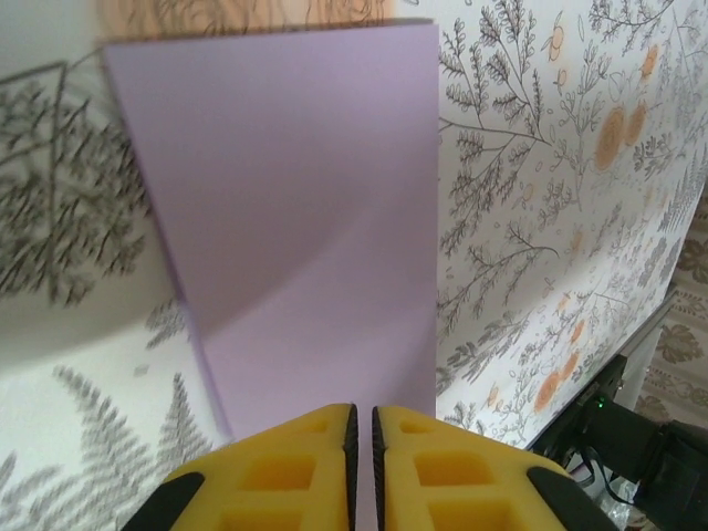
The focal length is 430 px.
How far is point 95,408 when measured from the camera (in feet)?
0.34

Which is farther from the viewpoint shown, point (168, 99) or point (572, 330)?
point (572, 330)

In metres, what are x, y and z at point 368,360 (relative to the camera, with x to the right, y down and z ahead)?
(0.004, 0.037, 0.171)

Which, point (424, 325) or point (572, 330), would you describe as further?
point (572, 330)

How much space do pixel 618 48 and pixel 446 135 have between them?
0.494 ft

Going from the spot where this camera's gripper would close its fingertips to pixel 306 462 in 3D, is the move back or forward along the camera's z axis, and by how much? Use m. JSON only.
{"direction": "back", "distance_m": 0.026}

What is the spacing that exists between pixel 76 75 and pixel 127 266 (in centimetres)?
4.0

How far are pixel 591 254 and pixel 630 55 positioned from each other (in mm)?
134

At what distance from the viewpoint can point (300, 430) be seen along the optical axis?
0.08m

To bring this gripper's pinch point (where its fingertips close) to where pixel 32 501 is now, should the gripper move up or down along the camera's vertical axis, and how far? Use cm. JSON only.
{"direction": "down", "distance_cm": 2.1}

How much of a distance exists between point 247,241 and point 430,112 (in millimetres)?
79

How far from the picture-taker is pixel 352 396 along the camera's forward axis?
0.563 feet

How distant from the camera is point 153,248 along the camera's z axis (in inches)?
3.97

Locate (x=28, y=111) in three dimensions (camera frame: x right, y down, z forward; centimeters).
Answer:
(-6.0, -2.8, 7.7)

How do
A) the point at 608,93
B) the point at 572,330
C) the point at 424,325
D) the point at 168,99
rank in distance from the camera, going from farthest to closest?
the point at 572,330, the point at 608,93, the point at 424,325, the point at 168,99

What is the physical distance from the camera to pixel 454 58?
0.486 ft

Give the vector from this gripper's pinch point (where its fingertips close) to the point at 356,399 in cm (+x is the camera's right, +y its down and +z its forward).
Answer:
(-0.2, 2.0, 8.1)

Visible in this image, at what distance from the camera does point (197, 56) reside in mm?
93

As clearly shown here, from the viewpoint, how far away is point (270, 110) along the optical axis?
0.357ft

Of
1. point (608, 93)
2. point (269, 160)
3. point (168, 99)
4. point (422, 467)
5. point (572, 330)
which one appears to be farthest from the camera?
point (572, 330)

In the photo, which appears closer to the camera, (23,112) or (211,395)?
(23,112)

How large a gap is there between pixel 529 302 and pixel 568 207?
0.06 metres

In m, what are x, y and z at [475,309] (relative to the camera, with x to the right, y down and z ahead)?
(0.060, 0.022, 0.220)

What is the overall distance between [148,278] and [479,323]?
0.17 m

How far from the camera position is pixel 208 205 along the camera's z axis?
0.348 feet

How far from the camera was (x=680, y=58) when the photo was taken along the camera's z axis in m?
0.31

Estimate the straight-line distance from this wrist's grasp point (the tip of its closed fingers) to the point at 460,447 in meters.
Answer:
0.03
